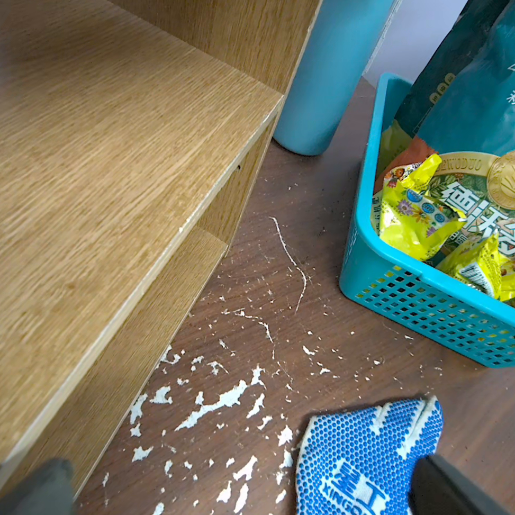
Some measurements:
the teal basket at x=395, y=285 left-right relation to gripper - right
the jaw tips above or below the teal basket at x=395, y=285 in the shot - below
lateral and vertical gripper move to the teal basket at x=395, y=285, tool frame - 5.9 inches right, 2.9 inches down
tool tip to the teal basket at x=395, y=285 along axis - 9.1 inches
